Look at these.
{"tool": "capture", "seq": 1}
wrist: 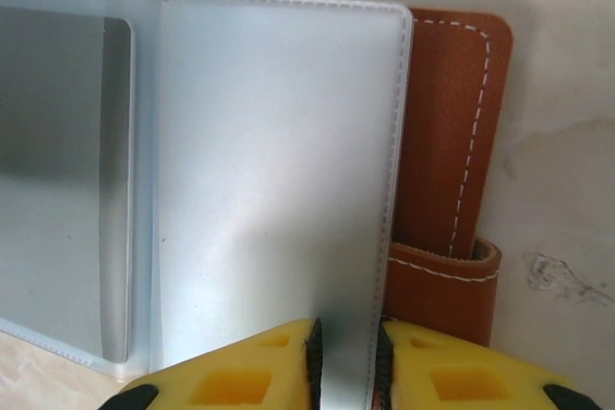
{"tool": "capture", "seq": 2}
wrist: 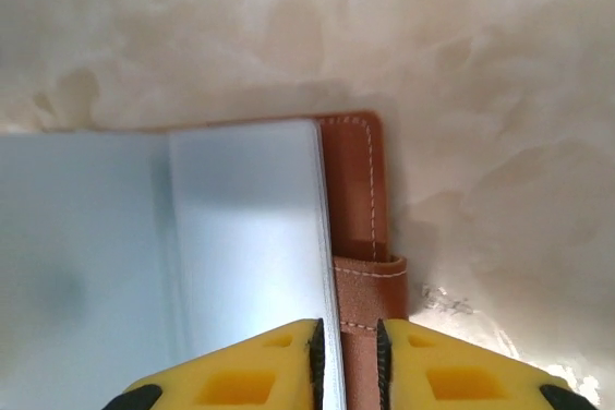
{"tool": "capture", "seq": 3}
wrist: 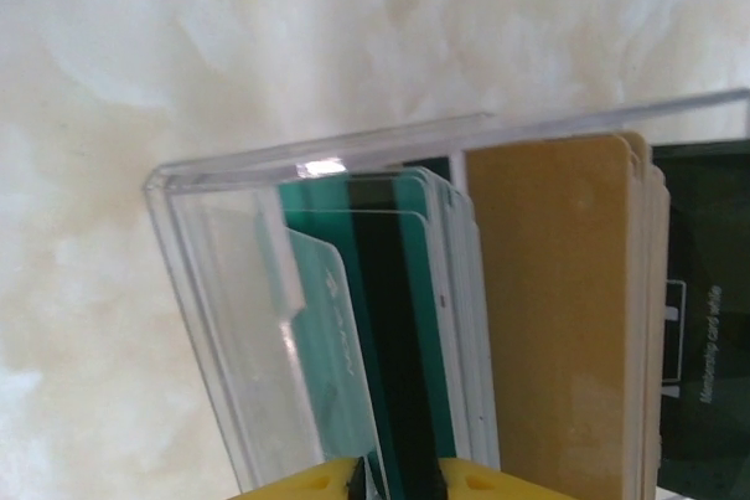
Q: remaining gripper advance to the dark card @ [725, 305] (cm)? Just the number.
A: 2.3
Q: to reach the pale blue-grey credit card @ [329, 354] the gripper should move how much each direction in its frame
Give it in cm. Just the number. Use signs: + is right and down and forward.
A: (-1.3, -2.4, 0.7)
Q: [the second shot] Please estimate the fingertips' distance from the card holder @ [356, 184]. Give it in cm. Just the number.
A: 4.2
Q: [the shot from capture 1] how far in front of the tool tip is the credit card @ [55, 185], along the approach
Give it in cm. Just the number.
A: 2.7
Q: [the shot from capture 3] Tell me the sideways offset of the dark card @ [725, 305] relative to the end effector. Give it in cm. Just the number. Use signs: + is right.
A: 7.0
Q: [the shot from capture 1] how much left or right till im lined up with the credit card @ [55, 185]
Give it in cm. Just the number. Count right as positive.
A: -7.4
